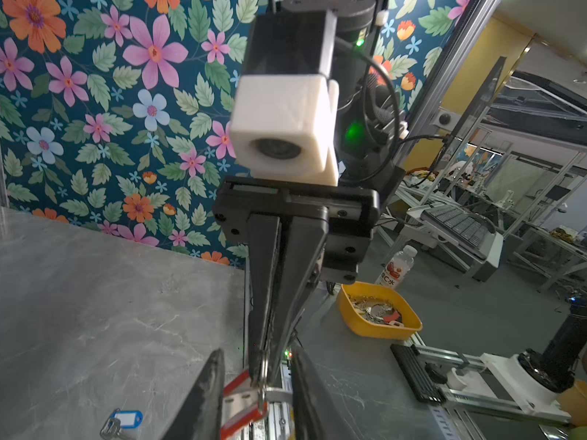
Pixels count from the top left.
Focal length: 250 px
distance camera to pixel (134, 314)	19.3 in
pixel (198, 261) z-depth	27.7 in
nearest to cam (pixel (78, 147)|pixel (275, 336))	pixel (275, 336)
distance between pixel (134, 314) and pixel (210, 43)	23.2 in
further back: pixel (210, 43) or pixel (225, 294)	pixel (225, 294)
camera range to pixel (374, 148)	9.8 in
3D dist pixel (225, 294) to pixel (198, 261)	5.4 in
